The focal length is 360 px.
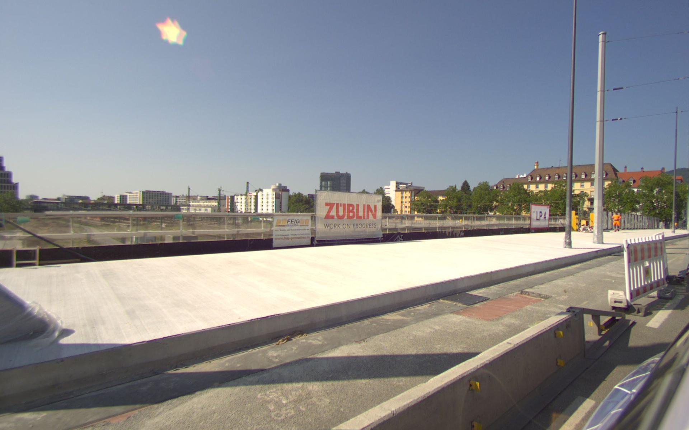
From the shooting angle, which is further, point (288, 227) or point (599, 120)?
point (599, 120)

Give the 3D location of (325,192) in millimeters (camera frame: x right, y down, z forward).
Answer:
(-523, -625, 12713)

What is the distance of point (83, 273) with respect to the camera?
6.52m

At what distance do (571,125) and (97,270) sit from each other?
1638 centimetres

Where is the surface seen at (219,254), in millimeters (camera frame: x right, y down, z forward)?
(-3128, 1087, 9250)

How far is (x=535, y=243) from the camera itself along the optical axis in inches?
581

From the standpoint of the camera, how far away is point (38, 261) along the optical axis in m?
7.34

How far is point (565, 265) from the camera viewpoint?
11005 mm

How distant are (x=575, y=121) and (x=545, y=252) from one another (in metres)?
5.84

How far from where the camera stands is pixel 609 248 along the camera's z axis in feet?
47.7

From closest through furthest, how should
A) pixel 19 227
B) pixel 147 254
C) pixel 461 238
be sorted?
pixel 19 227 → pixel 147 254 → pixel 461 238

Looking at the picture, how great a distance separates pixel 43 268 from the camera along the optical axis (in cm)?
685

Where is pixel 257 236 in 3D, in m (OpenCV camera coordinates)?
(-2.57, 0.77, 11.09)

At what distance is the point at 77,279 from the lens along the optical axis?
6.10 metres

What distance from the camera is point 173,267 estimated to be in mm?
7344

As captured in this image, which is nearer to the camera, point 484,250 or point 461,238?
point 484,250

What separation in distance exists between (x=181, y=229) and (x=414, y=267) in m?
6.23

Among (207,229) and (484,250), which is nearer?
(207,229)

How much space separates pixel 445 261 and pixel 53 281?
8200mm

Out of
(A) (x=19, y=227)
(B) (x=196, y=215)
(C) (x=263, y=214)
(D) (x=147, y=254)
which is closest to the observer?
(A) (x=19, y=227)

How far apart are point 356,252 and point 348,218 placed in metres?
2.99

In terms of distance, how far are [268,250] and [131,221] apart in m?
3.55

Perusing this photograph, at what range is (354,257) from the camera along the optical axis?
9428mm
